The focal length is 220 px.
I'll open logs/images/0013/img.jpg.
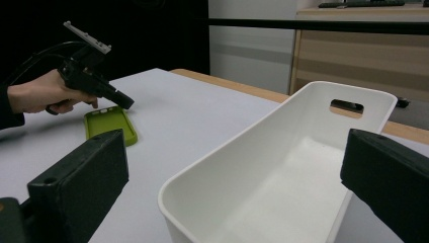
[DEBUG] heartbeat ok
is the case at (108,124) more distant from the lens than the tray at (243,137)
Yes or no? yes
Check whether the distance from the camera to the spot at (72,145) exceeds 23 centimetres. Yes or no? yes
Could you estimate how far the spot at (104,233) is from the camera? 22.0 centimetres
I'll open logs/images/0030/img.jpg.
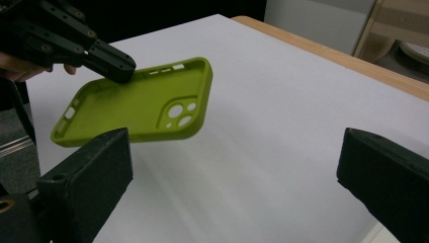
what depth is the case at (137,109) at 19.0 centimetres
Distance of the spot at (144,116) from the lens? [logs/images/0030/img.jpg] 18.1 centimetres
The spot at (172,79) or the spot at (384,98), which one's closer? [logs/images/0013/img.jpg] the spot at (384,98)
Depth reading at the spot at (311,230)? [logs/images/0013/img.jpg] 21.1 centimetres
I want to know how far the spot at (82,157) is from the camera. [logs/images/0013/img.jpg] 6.7 centimetres
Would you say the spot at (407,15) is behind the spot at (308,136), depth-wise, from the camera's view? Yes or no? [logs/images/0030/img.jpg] yes
